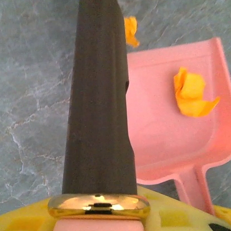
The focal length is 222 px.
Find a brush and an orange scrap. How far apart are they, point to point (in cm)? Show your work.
Brush: at (97, 95), depth ~ 7.9 cm
Orange scrap: at (131, 31), depth ~ 21.0 cm
Difference across the image ~ 8.1 cm
Depth difference = 21.0 - 7.9 = 13.1 cm
Distance = sqrt(difference across the image**2 + depth difference**2) = sqrt(8.1**2 + 13.1**2) = 15.4 cm
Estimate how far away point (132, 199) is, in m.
0.06
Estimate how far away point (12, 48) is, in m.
0.20
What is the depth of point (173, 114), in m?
0.23
